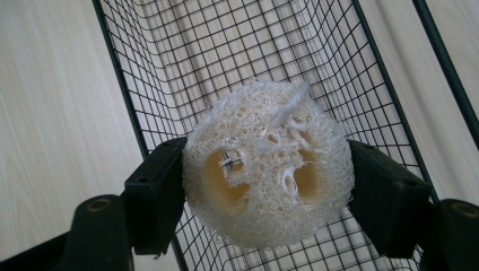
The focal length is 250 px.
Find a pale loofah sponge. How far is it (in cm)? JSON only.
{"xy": [268, 177], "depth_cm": 7.2}
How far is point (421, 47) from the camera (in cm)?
21.0
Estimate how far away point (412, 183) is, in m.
0.064
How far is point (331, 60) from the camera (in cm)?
21.5
